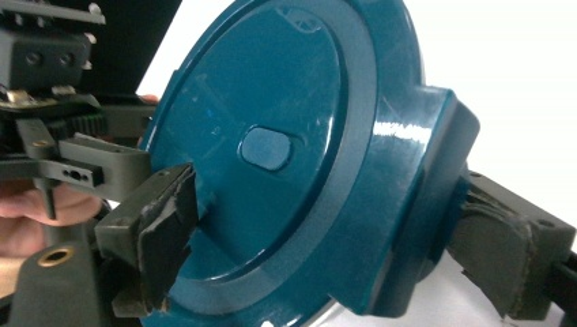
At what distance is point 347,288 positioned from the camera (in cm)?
5.7

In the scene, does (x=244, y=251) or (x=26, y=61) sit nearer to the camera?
(x=244, y=251)

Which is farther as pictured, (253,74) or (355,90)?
(253,74)

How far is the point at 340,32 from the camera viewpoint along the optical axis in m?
0.08

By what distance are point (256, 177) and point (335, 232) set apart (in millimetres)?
32

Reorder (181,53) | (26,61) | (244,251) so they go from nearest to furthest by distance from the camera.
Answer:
(244,251)
(26,61)
(181,53)

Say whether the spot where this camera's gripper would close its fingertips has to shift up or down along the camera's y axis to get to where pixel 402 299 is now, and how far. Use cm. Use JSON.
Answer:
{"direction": "down", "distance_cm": 2.2}

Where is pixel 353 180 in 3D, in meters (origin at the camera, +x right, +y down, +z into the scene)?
(0.014, 0.004, 0.064)

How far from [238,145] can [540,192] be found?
98 mm

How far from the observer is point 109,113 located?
0.19 metres

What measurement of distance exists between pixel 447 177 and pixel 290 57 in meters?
0.06

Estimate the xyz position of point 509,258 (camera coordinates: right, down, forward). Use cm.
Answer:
(4.6, 2.0, 6.1)

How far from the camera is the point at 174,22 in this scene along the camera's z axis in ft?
1.31

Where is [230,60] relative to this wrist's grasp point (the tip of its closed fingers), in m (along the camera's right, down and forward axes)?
(-0.033, -0.049, 0.010)

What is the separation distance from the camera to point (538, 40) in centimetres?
11.4

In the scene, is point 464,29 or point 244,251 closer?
point 244,251

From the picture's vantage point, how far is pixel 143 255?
0.203ft

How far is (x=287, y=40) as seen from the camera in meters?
0.10

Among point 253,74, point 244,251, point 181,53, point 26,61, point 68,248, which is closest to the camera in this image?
point 68,248

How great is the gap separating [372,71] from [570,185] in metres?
0.08

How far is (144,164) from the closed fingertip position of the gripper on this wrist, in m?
0.07

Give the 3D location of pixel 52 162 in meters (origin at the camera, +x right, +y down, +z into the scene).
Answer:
(-0.104, 0.000, 0.129)

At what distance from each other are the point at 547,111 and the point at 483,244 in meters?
0.07

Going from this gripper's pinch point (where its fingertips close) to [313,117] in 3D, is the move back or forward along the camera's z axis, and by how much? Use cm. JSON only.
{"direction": "back", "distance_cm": 3.6}

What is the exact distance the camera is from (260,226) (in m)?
0.08

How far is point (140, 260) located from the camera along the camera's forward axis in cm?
6.2
